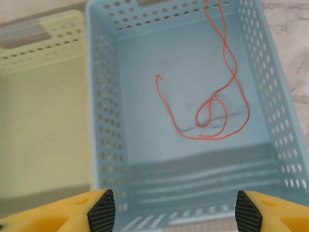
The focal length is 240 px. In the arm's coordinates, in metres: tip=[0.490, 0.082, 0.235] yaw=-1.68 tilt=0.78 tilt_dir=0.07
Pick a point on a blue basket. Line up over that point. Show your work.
Blue basket: pixel (103, 115)
Where the gripper would land: (204, 190)
Gap right in the picture ≈ -0.115 m
Gap up in the picture ≈ 0.086 m
Picture right, in the arm's axes = (cos(yaw), sin(yaw)) = (cos(-1.68), sin(-1.68)) = (-0.109, -0.994)
Picture up, in the arm's axes = (-sin(yaw), cos(yaw)) = (0.994, -0.109)
Move = gap right * picture right + gap up * picture up = -0.115 * (-0.109, -0.994) + 0.086 * (0.994, -0.109) = (0.098, 0.105) m
Target = tip + move = (0.490, 0.082) + (0.098, 0.105) = (0.588, 0.187) m
Distance to move = sqrt(0.098^2 + 0.105^2) = 0.144 m
Lined up before the move (within 0.02 m)? 0.144 >= 0.02, so no
